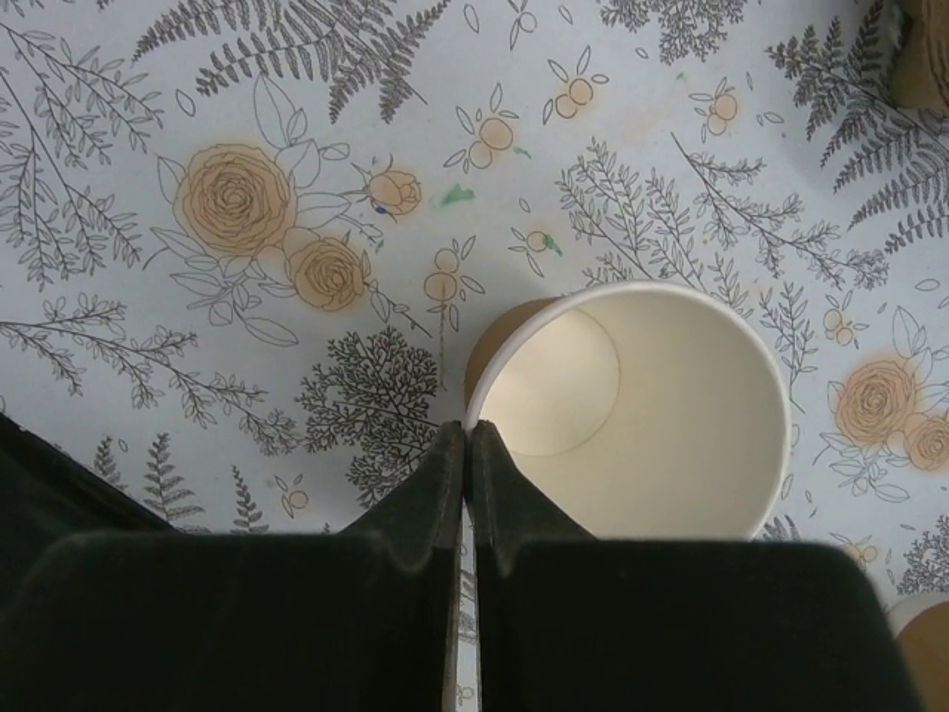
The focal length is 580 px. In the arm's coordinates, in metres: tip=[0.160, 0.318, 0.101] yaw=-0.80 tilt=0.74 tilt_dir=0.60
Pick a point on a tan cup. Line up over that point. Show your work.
Tan cup: at (633, 399)
Going straight down, the gripper lands at: (440, 379)
Offset right in the image ≈ 0.072 m
Offset up in the image ≈ -0.005 m
Image right, in the arm's axes = (cos(yaw), sin(yaw)) = (cos(-0.80), sin(-0.80)) = (0.697, -0.717)
Image up, in the arm's axes = (-sin(yaw), cos(yaw)) = (0.717, 0.697)
Move = offset right × image right + offset up × image up = 0.072 × (0.697, -0.717) + (-0.005) × (0.717, 0.697) = (0.047, -0.055) m
New position = tip + move = (0.160, 0.318) + (0.047, -0.055) = (0.207, 0.263) m
Distance to move = √(0.047² + (-0.055)²) = 0.072 m
Lined up before moving (within 0.02 m)? 0.072 ≥ 0.02, so no
